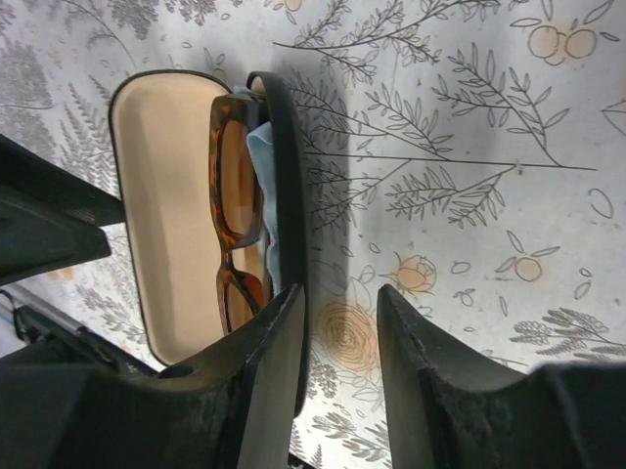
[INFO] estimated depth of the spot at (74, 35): 284 mm
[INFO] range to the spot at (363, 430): 229 mm
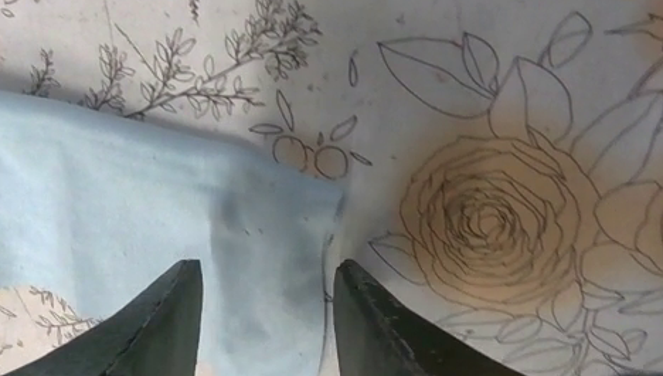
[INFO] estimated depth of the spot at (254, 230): 158 mm
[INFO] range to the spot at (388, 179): 140 mm
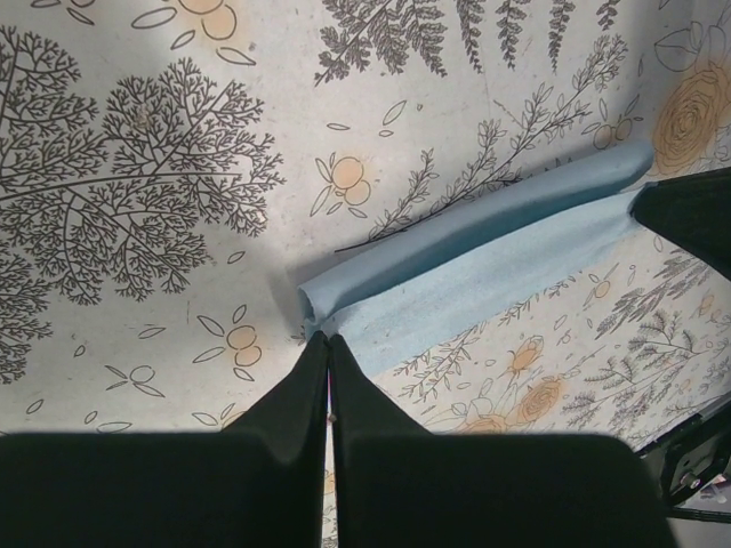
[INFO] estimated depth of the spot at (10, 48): 96 mm
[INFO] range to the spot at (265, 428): 77 mm
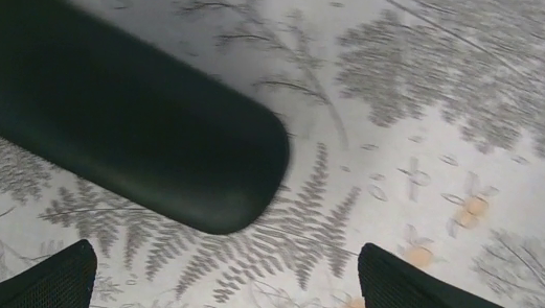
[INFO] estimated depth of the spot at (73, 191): 215 mm
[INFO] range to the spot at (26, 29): 169 mm
